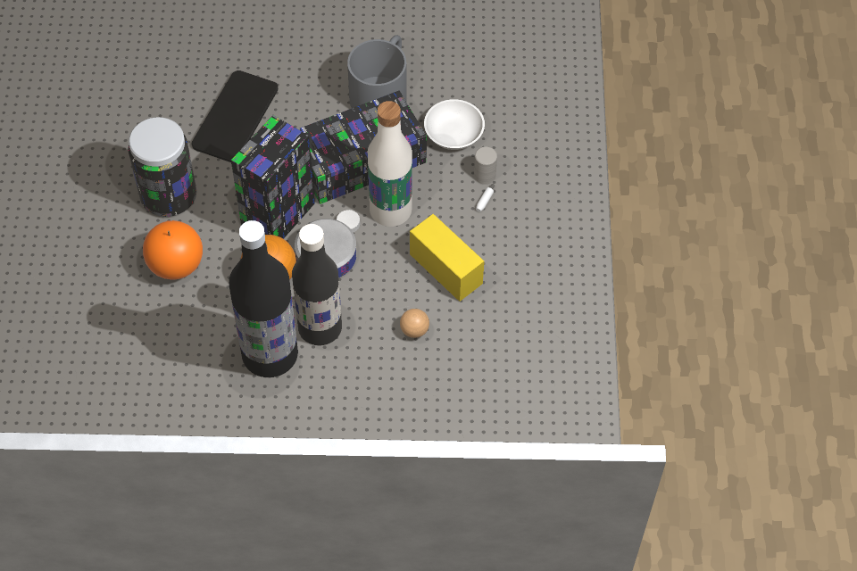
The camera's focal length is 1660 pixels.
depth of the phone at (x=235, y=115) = 2.44 metres.
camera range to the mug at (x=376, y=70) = 2.47 metres.
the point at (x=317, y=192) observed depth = 2.35 metres.
